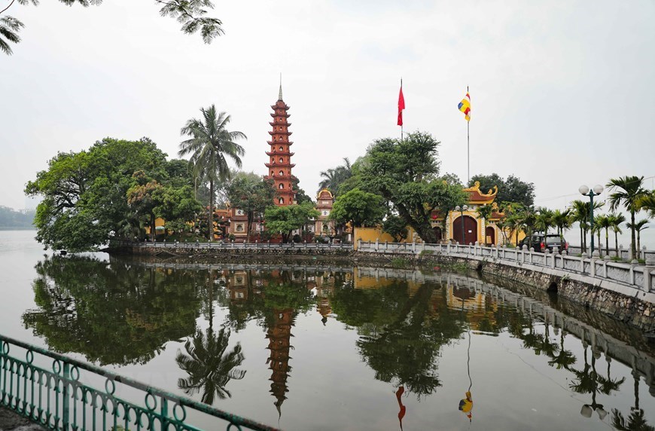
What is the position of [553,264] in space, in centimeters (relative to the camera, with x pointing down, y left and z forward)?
(200, -931, 1723)

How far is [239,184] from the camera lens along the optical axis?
42.6 m

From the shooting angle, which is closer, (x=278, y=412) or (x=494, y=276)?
(x=278, y=412)

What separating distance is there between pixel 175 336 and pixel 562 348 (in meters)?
9.59

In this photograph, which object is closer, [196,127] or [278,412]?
[278,412]

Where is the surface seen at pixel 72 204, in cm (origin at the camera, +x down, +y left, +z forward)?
(-107, 2496, 4103)

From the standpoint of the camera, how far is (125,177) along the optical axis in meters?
38.8

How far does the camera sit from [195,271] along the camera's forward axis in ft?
90.7

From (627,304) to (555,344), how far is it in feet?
9.79

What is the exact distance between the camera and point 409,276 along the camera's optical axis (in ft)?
80.2

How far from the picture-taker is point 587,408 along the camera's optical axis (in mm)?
6527

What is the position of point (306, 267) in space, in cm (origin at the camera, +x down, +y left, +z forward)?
(377, 149, 3022)

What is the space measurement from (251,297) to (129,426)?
11.4 m

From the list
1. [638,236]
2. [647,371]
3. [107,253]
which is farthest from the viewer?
[107,253]

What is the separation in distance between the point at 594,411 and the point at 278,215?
111 feet

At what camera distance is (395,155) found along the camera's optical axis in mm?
35031

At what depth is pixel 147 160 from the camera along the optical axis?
41812 mm

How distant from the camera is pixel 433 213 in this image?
36.6 metres

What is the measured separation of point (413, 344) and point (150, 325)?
7562mm

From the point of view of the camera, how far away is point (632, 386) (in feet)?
23.9

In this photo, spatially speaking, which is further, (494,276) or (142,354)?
(494,276)

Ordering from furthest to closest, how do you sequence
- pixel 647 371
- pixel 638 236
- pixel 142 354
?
1. pixel 638 236
2. pixel 142 354
3. pixel 647 371

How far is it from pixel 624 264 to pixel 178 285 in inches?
729
